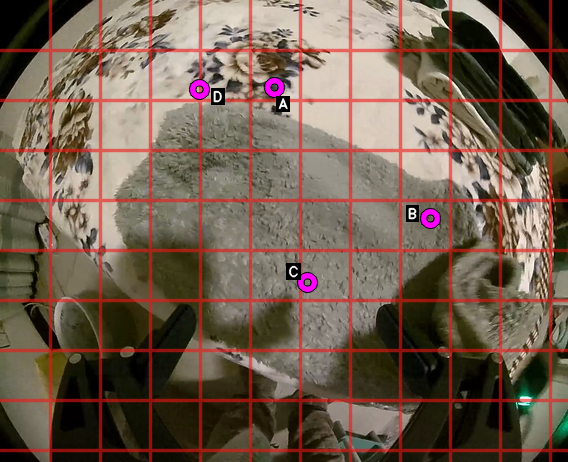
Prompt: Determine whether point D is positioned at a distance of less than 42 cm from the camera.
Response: yes

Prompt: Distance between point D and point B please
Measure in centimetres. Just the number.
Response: 30.4

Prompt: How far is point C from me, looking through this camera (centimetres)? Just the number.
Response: 18.2

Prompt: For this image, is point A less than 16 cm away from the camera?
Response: no

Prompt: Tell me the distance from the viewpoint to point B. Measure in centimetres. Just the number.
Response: 20.2

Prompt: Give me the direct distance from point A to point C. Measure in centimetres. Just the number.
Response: 21.7

